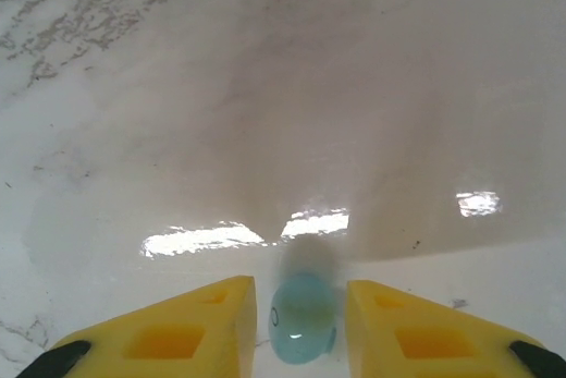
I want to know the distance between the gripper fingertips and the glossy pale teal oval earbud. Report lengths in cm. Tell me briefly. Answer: 0.5 cm.
